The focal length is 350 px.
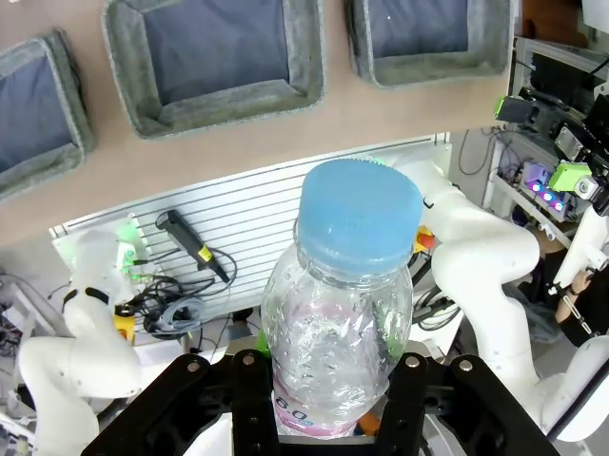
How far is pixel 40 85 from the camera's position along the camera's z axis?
388mm

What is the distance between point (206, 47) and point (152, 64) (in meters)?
0.086

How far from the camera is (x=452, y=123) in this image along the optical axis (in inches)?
25.49

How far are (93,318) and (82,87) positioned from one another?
0.412 metres

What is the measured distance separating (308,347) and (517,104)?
1.002ft

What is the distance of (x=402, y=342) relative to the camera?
10.2 centimetres

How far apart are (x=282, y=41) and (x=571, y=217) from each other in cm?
209.9

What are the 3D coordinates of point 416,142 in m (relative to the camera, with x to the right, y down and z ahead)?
(0.271, -0.227, 0.818)

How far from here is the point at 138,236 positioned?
29.95 inches

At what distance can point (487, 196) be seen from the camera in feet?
6.805

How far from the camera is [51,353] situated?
1.480 feet

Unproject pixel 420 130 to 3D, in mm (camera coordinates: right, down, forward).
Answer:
(222, -202, 640)

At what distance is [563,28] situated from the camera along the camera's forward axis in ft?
4.372

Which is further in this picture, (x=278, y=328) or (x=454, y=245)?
(x=454, y=245)

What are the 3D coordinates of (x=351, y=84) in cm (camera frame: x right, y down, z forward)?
(7.4, -25.3, 54.9)

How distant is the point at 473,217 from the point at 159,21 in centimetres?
66.7

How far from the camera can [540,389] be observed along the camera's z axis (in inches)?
17.81

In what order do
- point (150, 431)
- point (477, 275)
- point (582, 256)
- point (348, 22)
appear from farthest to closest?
1. point (582, 256)
2. point (477, 275)
3. point (348, 22)
4. point (150, 431)

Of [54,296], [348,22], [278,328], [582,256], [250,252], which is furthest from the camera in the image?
[54,296]

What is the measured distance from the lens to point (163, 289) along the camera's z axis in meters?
0.855

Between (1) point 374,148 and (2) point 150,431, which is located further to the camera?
(1) point 374,148

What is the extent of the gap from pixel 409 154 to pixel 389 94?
284 millimetres

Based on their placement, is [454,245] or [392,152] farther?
[392,152]
